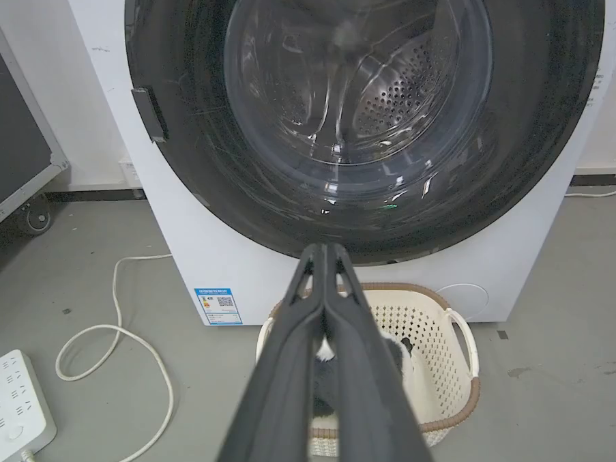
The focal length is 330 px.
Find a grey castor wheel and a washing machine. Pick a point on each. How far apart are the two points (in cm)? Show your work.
Grey castor wheel: pixel (34, 213), depth ≈ 101.3 cm
Washing machine: pixel (365, 122), depth ≈ 44.5 cm
Difference in the image plane ≈ 97.4 cm
Depth difference = 101.3 − 44.5 = 56.8 cm
Straight-line distance = √(difference in the image plane² + depth difference²) = √(97.4² + 56.8²) = 112.8 cm
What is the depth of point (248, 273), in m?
0.578
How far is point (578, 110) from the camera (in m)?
0.343
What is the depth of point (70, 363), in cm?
66.9
